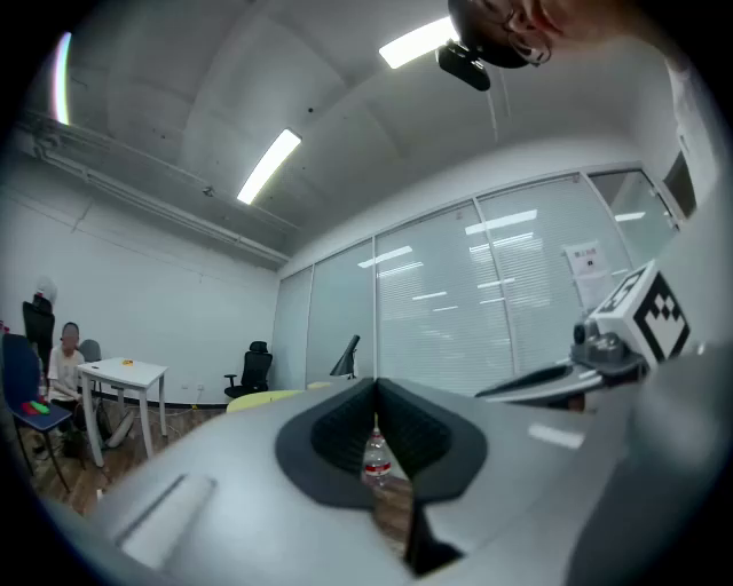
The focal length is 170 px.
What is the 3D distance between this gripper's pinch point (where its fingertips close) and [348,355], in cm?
101.6

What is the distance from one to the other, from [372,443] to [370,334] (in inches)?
36.26

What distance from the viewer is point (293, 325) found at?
250.1cm

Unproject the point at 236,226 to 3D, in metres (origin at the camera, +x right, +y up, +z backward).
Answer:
(-2.456, 1.189, -2.599)

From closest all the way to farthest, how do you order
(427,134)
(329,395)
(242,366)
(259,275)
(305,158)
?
(329,395)
(427,134)
(305,158)
(242,366)
(259,275)

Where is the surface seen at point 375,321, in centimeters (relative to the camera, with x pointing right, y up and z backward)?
(4.8, -29.2, -162.2)

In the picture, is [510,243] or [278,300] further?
[278,300]

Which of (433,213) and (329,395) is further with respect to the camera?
(433,213)

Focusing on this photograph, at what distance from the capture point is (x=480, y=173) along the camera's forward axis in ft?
4.428

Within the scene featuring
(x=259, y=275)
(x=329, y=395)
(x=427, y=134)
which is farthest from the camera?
(x=259, y=275)

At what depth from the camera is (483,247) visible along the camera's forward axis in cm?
120.8

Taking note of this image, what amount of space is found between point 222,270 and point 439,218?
3422mm

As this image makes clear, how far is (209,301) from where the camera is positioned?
2223 mm

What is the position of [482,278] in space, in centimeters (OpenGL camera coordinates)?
(84.8, 8.9, -116.4)

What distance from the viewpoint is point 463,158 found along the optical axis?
4.921 ft

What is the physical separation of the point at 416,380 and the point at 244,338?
2.879 metres

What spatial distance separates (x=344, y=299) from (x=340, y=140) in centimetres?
219.1

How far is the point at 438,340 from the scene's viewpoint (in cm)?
124.9

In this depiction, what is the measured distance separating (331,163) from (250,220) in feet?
6.298

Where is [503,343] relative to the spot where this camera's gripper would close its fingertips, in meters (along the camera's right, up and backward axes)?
(0.893, -0.309, -0.859)

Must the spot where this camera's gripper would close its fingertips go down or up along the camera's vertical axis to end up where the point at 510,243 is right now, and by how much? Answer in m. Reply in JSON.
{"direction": "up", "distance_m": 0.417}

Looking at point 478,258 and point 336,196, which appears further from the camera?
point 336,196

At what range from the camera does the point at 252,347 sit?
8.263 ft

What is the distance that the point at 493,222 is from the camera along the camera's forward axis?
119.5 cm

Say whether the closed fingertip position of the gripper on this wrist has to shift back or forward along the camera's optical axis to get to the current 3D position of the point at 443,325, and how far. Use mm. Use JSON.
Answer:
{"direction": "forward", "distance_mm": 1145}

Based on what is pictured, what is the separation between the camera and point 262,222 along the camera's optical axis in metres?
3.033

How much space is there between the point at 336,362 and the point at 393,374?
0.707m
